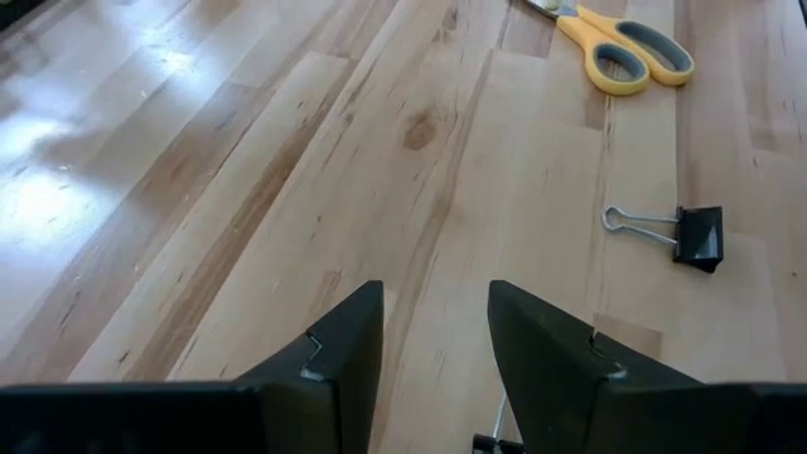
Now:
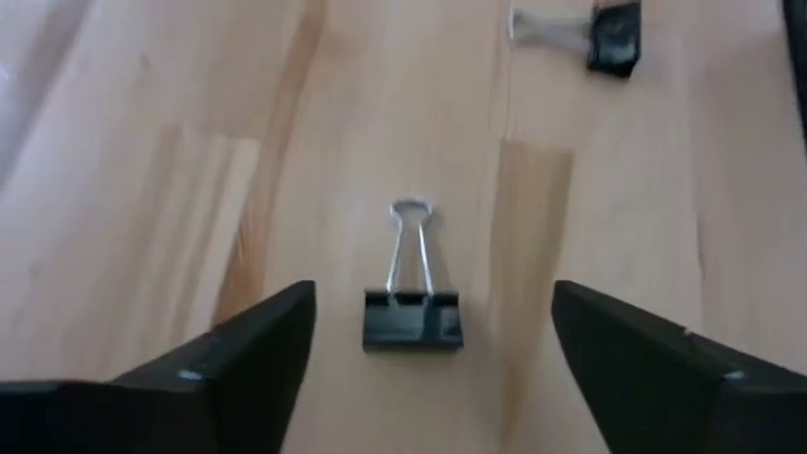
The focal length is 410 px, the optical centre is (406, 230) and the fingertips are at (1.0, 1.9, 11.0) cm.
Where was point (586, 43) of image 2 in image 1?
[672, 239]
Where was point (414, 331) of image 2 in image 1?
out of view
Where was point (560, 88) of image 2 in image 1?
[648, 275]
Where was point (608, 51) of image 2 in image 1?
[692, 247]
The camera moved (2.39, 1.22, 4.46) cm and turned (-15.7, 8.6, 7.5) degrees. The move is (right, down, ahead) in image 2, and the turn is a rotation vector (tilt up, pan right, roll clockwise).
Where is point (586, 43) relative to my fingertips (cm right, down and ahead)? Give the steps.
In image 1: (672, 239)
Lens distortion: small
Without the rotation = (672, 239) rotated by (15.7, -8.6, -7.5) degrees = (592, 98)
Parallax in y = 98 - 43 = 55 px
Pixels from centre = 98 - 230 = -132 px
Depth = (focal length * move down - pixels from centre * move ahead) / parallax = (410 * 1.22 - (-132) * 4.46) / 55 = (500.2 - (-588.72)) / 55 = 1088.92 / 55 = 19.8 cm
Right of the camera = (x - centre x) * depth / focal length = (586 - 406) * 19.8 / 410 = 8.7 cm
Down from the camera = (y - centre y) * depth / focal length = (43 - 230) * 19.8 / 410 = -9.0 cm
Offset = (right, down, depth) - fingertips = (8.7, -9.0, 19.8) - (1.0, 1.9, 11.0) = (7.7, -10.9, 8.8) cm
If I closed now, would that point be between the fingertips? no
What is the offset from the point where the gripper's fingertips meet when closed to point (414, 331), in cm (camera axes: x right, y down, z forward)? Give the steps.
In image 1: out of view, so can't triangulate
Depth ~ 14.0 cm
Right of the camera = (x - centre x) * depth / focal length = (414 - 406) * 14.0 / 410 = 0.3 cm
Down from the camera = (y - centre y) * depth / focal length = (331 - 230) * 14.0 / 410 = 3.4 cm
Offset = (right, down, depth) - fingertips = (0.3, 3.4, 14.0) - (1.0, 1.9, 11.0) = (-0.7, 1.5, 3.0) cm
If I closed now, would that point be between the fingertips? no
